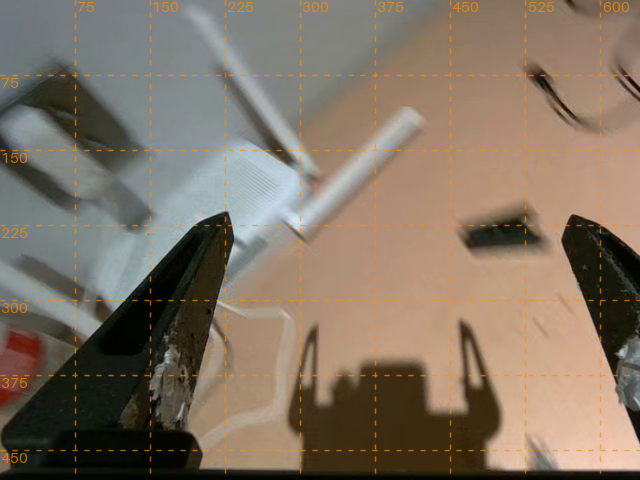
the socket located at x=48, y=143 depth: 33.6 centimetres
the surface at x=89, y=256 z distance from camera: 44.1 centimetres
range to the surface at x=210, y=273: 10.5 centimetres
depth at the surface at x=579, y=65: 39.6 centimetres
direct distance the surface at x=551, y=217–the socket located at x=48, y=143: 38.5 centimetres
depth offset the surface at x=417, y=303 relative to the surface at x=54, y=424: 27.9 centimetres
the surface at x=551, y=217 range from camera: 33.1 centimetres
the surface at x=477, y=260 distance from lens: 34.0 centimetres
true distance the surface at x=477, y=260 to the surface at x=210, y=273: 28.0 centimetres
